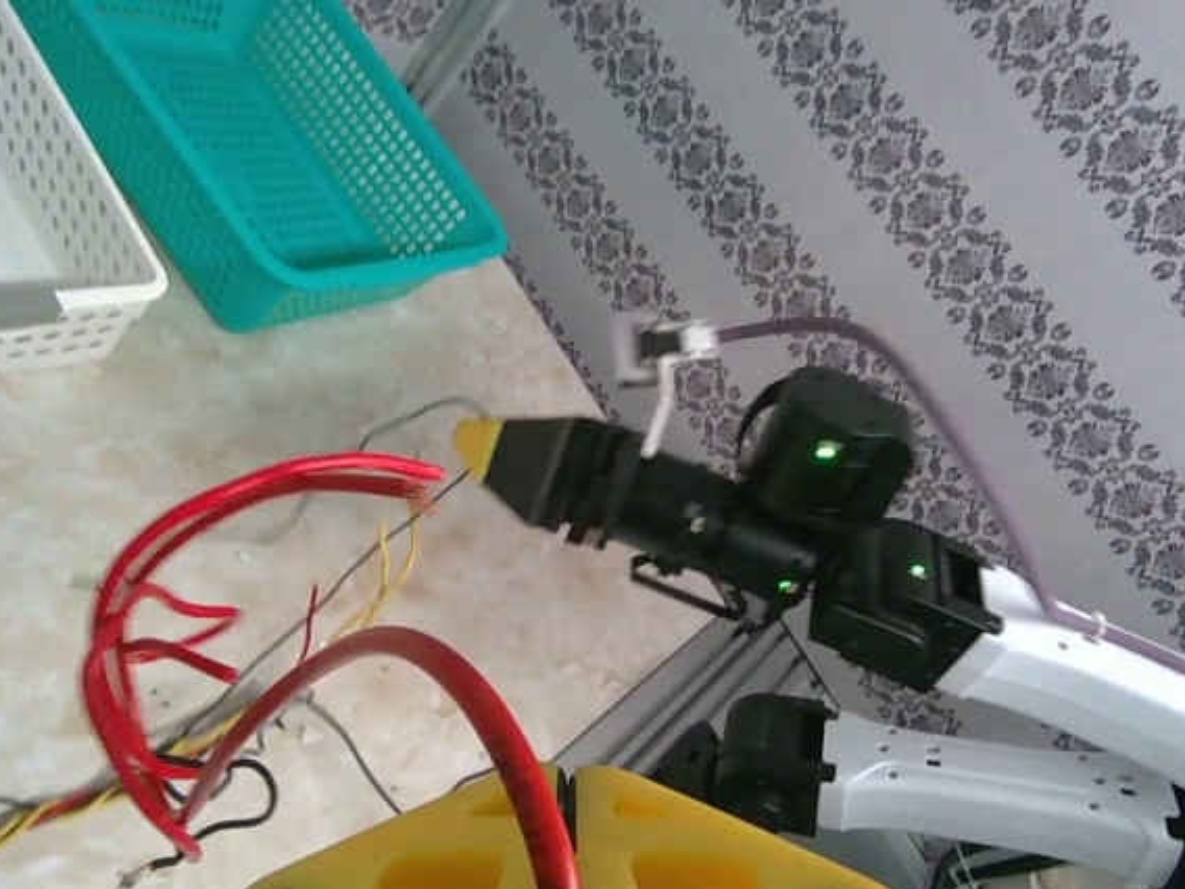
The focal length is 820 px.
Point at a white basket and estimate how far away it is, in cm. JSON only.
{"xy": [34, 266], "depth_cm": 49.6}
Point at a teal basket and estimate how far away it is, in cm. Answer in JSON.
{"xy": [251, 124], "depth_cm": 69.6}
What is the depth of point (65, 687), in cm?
40.1
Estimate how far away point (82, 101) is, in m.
0.534
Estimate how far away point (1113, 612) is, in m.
0.700
